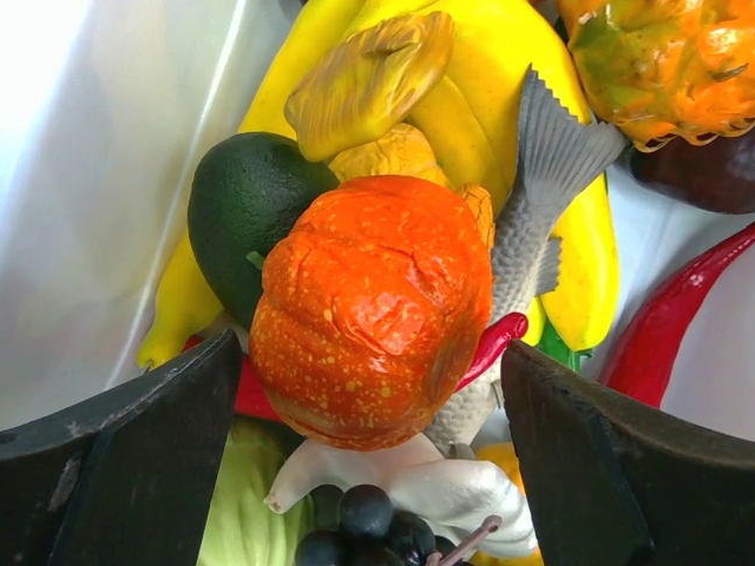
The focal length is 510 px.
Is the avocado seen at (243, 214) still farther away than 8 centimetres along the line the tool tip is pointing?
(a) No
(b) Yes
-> a
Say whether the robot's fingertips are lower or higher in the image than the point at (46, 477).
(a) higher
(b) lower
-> a
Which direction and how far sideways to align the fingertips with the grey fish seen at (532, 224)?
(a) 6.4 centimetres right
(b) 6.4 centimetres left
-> a
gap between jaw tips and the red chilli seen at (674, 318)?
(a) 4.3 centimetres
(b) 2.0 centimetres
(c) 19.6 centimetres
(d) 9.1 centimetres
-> c
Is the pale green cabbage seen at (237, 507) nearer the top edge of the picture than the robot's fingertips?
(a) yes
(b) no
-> b
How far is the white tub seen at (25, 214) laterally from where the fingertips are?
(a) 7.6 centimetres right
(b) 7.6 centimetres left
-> b
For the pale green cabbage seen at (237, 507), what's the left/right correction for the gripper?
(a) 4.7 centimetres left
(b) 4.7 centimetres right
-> a
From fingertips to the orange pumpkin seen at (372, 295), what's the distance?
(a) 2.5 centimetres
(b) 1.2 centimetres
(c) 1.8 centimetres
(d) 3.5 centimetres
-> d
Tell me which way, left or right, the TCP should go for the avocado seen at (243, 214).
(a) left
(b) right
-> a
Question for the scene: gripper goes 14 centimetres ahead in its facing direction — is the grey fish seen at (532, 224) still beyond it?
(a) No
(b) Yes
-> a
